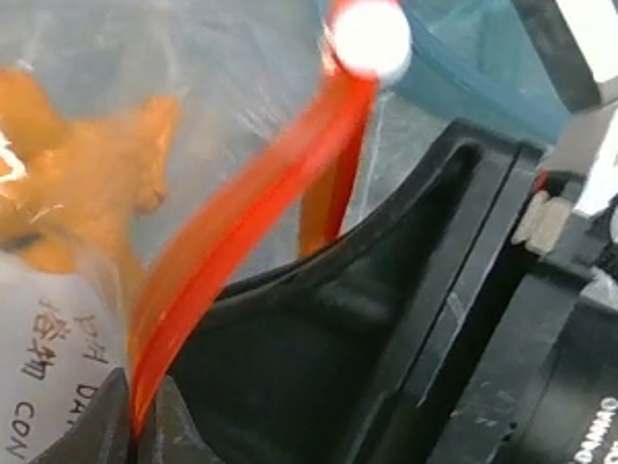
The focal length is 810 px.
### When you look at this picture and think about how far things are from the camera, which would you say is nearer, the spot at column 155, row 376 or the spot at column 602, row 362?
the spot at column 155, row 376

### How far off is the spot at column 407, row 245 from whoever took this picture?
about 0.152 meters

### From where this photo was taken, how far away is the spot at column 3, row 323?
about 0.158 meters

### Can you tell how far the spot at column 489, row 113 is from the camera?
about 0.386 meters

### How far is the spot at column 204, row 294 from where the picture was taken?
about 0.141 meters

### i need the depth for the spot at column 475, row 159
about 0.142 meters

